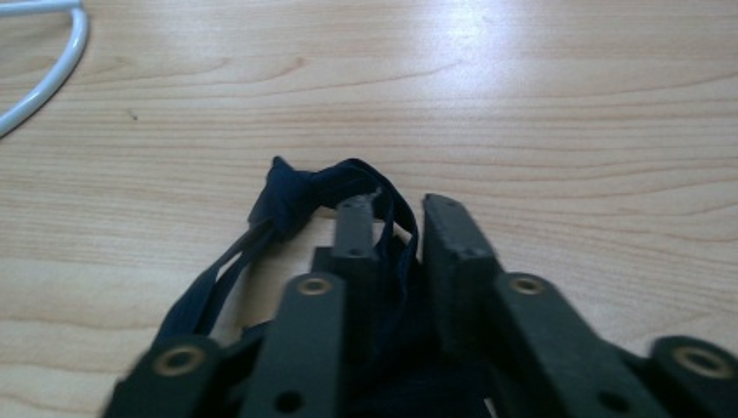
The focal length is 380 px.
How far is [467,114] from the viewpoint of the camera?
13.7 cm

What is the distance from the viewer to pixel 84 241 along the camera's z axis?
125 millimetres

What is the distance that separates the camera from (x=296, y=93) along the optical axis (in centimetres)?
14.9

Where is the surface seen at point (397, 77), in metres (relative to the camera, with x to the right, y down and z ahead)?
(0.012, -0.052, 0.149)

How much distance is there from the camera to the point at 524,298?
6.6cm

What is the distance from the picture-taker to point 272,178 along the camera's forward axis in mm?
105

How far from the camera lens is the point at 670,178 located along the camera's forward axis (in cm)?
11.9

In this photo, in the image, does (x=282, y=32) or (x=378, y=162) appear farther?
(x=282, y=32)

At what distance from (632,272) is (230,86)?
15.5cm

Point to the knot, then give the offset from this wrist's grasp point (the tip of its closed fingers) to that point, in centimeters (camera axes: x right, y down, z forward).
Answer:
(291, 197), offset (-2.9, -0.9, -1.0)

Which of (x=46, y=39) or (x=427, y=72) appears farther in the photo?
(x=46, y=39)

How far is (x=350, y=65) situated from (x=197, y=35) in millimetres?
76

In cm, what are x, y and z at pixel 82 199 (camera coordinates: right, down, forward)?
(-10.1, -0.3, 13.3)

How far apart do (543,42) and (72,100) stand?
197mm

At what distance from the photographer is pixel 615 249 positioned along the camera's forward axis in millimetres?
109

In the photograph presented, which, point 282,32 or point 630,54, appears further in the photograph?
point 282,32

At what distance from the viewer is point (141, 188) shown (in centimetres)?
13.3

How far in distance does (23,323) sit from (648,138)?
20.6cm
